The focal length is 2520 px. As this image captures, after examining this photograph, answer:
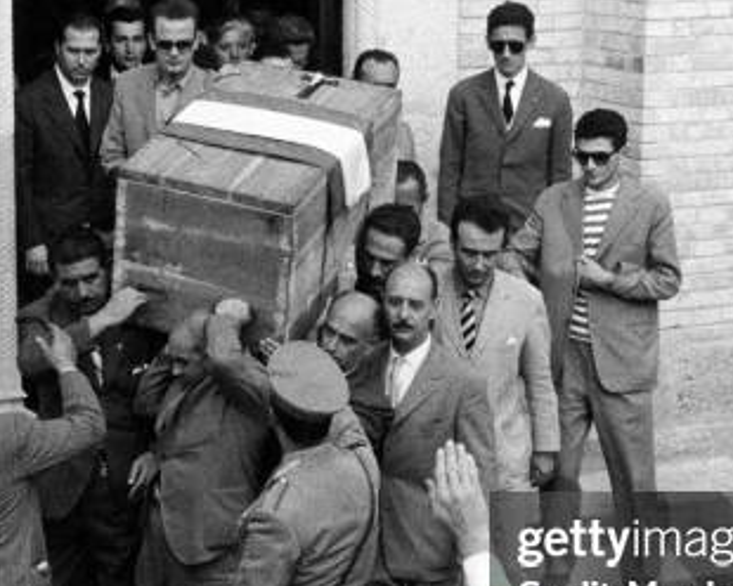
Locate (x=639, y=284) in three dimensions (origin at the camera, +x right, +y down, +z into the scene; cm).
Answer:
(109, -3, 1012)

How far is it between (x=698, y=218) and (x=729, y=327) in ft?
1.94

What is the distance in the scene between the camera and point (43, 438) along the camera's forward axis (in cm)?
778

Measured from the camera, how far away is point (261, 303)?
28.3 ft

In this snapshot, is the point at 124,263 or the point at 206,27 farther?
the point at 206,27

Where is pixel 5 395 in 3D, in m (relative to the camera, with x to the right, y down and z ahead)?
(-1.57, 0.45, 10.96)

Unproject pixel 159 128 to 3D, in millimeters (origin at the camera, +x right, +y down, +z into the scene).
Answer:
(-769, -611, 9395)

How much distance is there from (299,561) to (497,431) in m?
2.02

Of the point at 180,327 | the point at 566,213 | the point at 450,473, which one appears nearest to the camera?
the point at 450,473

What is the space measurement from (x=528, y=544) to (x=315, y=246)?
6.49 ft

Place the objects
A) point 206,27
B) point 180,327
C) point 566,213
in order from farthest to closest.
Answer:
1. point 206,27
2. point 566,213
3. point 180,327

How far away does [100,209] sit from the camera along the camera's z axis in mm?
10356

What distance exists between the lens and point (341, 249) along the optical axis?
934 centimetres

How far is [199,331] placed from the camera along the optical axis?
8.51 m

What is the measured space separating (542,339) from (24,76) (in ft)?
11.2

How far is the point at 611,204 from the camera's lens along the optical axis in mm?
10198

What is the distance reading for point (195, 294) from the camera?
876cm

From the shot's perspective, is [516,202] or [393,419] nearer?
[393,419]

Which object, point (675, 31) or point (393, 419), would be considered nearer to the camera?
point (393, 419)

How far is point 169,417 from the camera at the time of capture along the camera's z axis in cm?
854

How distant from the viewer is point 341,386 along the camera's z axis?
7655mm

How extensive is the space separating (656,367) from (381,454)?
2.00m

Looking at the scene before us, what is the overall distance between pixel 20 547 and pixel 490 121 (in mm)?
4041
